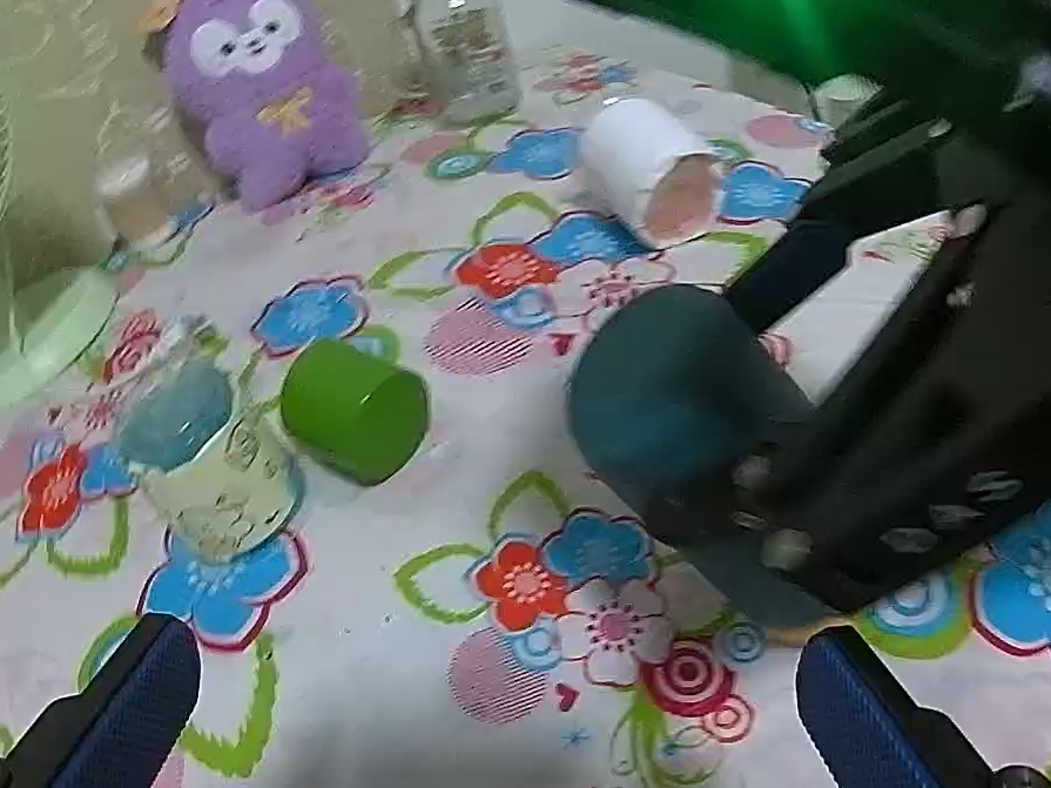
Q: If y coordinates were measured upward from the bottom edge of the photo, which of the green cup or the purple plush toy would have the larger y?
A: The purple plush toy
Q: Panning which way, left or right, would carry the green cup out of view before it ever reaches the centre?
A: Right
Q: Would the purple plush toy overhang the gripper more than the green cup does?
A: Yes
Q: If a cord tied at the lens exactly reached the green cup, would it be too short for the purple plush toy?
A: Yes
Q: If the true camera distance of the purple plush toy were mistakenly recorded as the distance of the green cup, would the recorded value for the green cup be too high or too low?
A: Too high
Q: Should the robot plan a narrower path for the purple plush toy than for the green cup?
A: No
